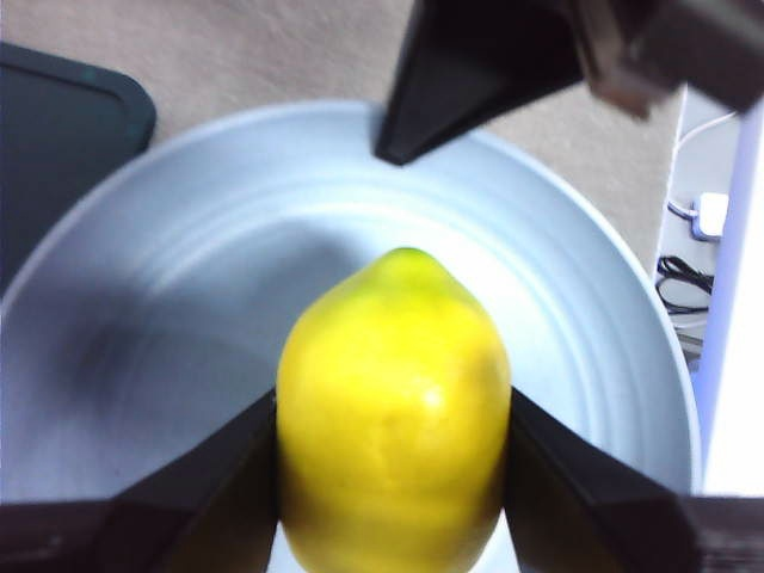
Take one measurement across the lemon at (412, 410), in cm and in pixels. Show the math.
Physical size ~ 4.7 cm
Edges: (277, 410), (509, 410)
Size in the image = 509 - 277 = 232 px
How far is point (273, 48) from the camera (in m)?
0.313
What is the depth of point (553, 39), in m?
0.129
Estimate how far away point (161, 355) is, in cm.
20.1
